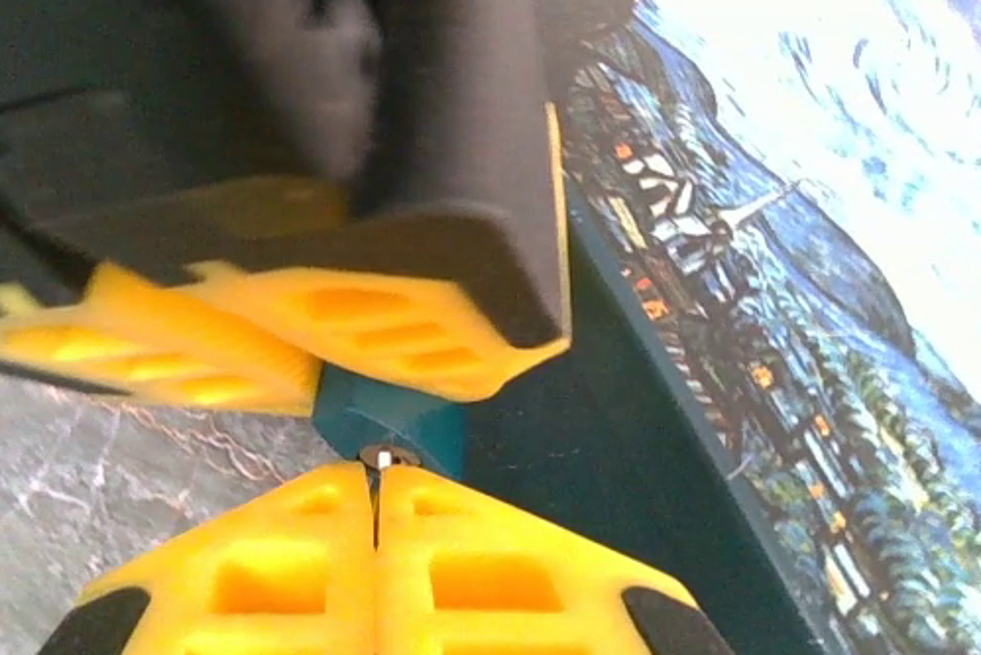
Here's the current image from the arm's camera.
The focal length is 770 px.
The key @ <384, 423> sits 11 millimeters from the gripper's fingertips.
